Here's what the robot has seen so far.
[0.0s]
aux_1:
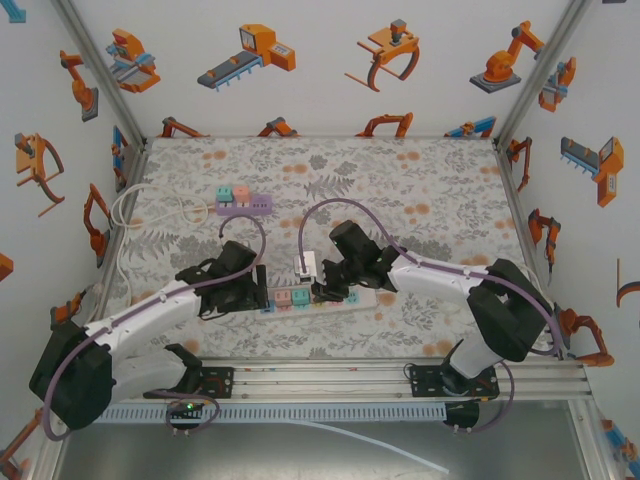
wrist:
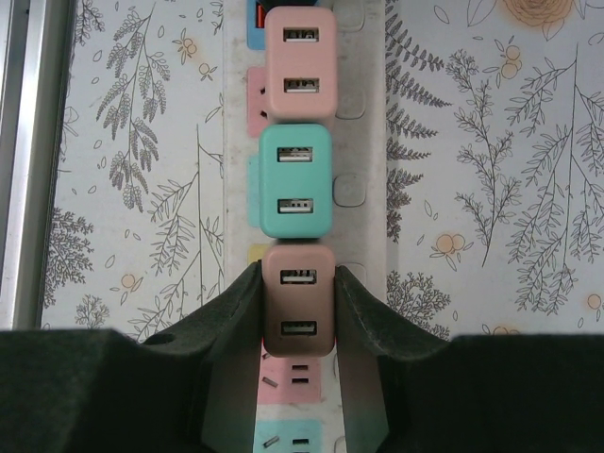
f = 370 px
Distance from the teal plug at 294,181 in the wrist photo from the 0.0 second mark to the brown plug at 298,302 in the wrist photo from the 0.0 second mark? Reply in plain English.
Around 1.6 in.
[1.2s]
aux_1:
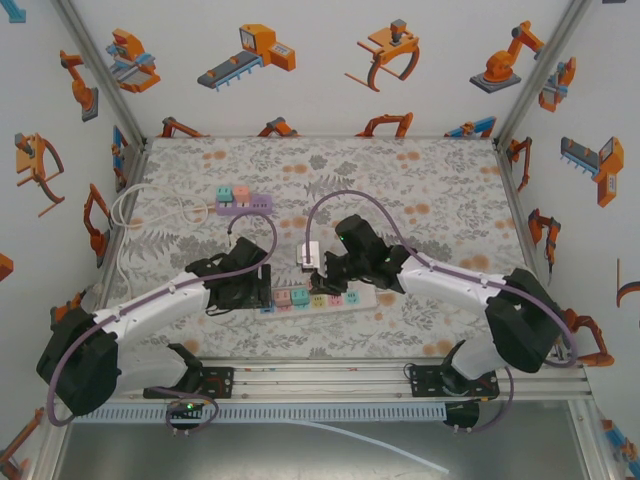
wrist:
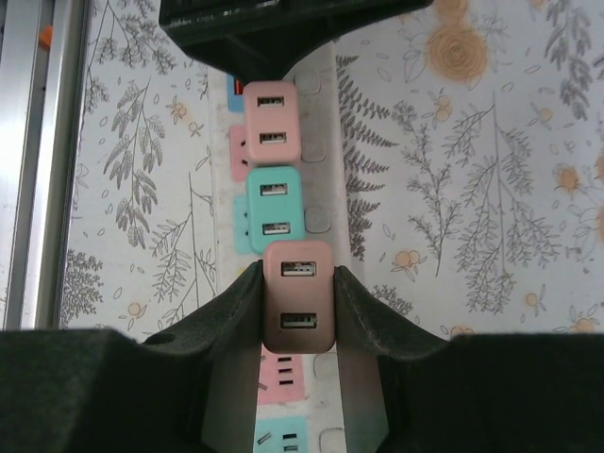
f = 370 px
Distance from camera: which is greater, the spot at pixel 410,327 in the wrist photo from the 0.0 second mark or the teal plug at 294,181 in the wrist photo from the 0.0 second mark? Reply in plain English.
The teal plug at 294,181 in the wrist photo from the 0.0 second mark is further away.
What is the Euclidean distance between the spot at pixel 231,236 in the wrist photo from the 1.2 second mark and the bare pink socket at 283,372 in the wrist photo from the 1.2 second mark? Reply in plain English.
3.2 in
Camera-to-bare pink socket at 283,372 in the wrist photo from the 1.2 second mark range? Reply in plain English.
The depth is 8.1 in.
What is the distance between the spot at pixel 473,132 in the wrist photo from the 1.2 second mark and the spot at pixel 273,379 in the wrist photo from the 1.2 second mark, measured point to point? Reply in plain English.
About 8.3 in.
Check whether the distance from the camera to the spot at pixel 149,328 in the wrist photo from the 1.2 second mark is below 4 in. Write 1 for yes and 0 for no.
0
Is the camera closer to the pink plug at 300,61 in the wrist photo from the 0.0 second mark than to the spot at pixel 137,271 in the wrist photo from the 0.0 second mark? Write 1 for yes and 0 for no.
1
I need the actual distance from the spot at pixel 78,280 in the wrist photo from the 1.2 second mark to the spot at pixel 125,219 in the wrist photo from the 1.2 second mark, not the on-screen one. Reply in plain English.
About 1.9 in.
